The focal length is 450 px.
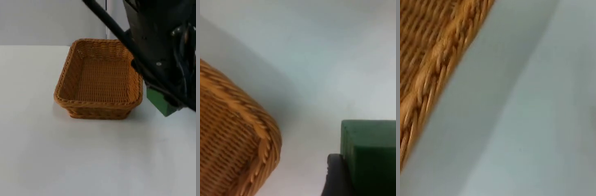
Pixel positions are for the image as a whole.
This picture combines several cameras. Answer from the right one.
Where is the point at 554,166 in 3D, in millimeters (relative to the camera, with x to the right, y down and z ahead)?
(44, 54, 355)

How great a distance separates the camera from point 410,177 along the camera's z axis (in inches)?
13.73

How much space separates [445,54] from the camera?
0.31 m

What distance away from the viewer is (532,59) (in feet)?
1.24

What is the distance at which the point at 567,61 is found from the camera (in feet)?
1.24

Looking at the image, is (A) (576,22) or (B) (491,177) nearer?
(B) (491,177)

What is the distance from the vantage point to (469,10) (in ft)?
1.04

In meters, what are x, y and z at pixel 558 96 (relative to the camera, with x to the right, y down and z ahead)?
(0.049, -0.002, 0.369)

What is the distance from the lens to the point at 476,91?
1.206 ft

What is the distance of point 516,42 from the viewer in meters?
0.38

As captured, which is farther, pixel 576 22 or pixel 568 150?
pixel 576 22

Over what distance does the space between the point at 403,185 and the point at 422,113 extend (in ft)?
0.26

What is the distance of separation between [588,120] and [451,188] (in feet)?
0.40

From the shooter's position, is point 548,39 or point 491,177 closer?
point 491,177

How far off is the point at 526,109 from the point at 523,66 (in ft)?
0.12

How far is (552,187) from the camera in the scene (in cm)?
35.1

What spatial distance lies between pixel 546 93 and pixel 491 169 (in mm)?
76

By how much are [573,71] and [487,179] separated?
11.3 centimetres

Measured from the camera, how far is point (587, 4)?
39.1cm

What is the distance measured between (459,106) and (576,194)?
0.378 feet

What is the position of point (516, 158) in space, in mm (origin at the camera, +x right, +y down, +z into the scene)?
(14, 47, 355)
